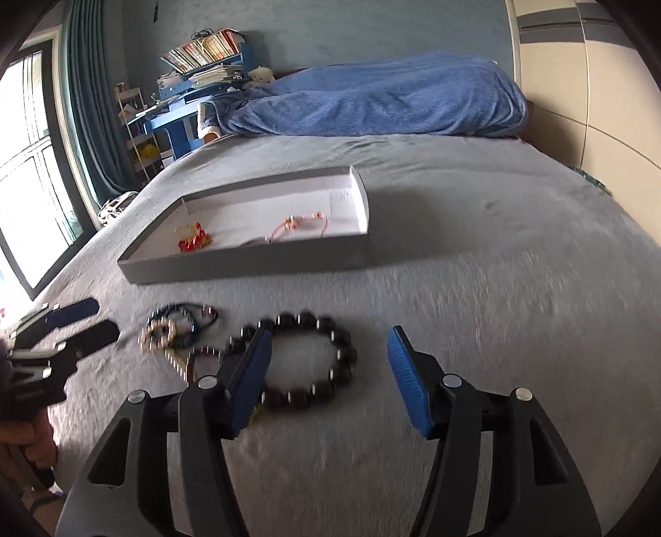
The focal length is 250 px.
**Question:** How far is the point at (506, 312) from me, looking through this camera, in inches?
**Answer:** 6.5 in

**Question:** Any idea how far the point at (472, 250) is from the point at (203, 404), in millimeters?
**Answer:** 255 mm

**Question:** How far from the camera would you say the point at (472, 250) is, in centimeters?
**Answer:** 22.8 cm

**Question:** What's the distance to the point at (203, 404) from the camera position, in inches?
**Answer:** 2.4 in

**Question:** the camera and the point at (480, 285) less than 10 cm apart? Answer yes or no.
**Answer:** No

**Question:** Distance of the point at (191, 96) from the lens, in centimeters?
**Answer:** 109.9 cm

